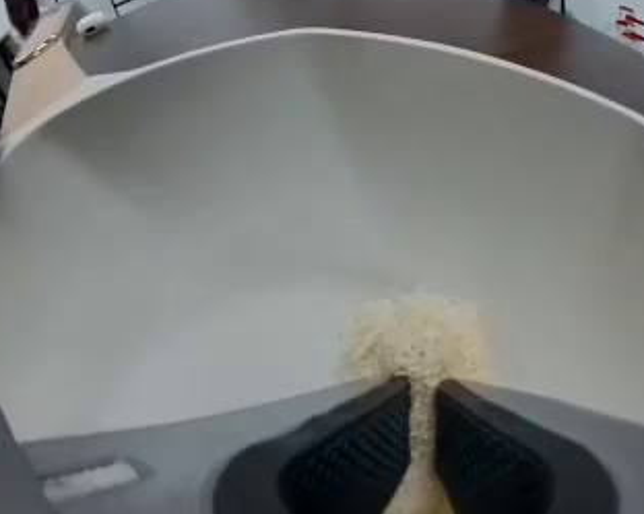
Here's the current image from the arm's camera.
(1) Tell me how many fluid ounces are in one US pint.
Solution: 16 US fluid ounces
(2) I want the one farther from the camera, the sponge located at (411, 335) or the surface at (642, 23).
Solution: the surface at (642, 23)
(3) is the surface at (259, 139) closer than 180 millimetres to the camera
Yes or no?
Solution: yes
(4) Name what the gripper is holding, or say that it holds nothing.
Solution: A beige, sponge-like scrubber
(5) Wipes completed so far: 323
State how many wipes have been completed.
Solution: 323 wipes
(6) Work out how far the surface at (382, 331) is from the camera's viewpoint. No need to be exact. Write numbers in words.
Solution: one hundred twenty-six millimetres
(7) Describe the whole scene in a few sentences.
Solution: A gripper with dark, ridged fingers pinches a beige, sponge-like item in front of the pale interior of a large pan. A light wood-coloured handle extends at the upper left, and a dark brown surface is visible behind the pan.
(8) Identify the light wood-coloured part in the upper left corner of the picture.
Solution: It looks like the handle of the pale pan.
